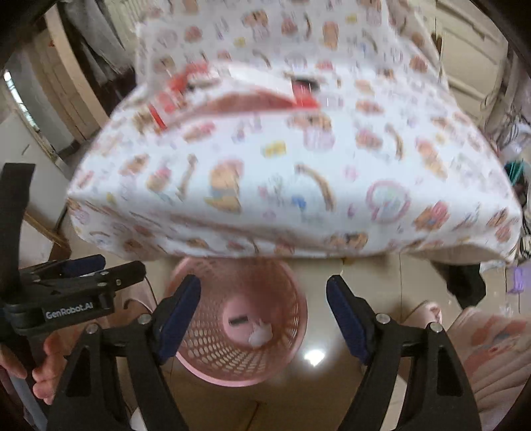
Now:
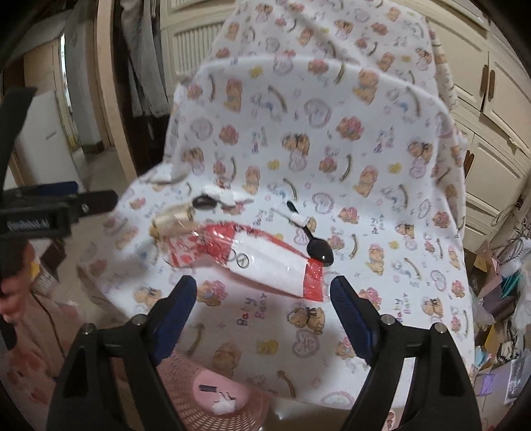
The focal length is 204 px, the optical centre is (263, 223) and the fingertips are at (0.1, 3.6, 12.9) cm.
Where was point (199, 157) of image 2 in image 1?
[170, 63]
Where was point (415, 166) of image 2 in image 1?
[370, 14]
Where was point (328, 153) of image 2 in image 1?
[286, 17]
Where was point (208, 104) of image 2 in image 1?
[169, 18]
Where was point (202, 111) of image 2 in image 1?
[165, 25]
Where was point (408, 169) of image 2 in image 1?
[364, 18]
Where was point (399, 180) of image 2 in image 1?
[360, 29]
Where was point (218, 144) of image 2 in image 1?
[185, 45]
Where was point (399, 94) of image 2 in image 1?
out of view
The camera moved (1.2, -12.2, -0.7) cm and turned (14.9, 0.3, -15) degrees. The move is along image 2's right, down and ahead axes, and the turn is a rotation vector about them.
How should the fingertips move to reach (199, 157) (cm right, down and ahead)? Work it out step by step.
In image 1: (170, 63)
Lens distortion: too large to triangulate
Depth by eye ~ 30.6 cm
Right of the camera ~ -10.4 cm
Down from the camera ~ -10.8 cm
From the fingertips = (right, down, depth) - fingertips = (-10.4, -10.8, 30.6) - (0.1, 3.6, 12.9) = (-10.5, -14.4, 17.7) cm
Is that point where the fingertips would close? no
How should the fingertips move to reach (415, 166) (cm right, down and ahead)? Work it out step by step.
In image 1: (370, 14)
Lens distortion: too large to triangulate
Depth by eye ~ 20.1 cm
Right of the camera ~ 19.5 cm
Down from the camera ~ -7.4 cm
From the fingertips = (right, down, depth) - fingertips = (19.5, -7.4, 20.1) - (0.1, 3.6, 12.9) = (19.4, -11.0, 7.2) cm
Is that point where the fingertips would close? no
